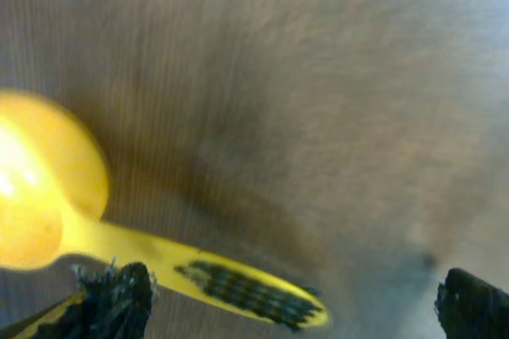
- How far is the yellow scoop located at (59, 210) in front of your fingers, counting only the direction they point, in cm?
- The approach-axis offset between the TCP and the yellow scoop located at (59, 210) is 3.3 centimetres.
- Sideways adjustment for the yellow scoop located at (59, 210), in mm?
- The TCP must translate sideways to align with the yellow scoop located at (59, 210), by 97 millimetres to the left.
